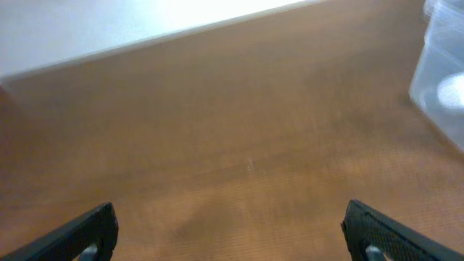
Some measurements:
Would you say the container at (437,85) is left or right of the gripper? right
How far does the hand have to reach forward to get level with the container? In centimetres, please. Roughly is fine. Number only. 14
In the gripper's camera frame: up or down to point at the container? up
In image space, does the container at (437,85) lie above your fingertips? yes
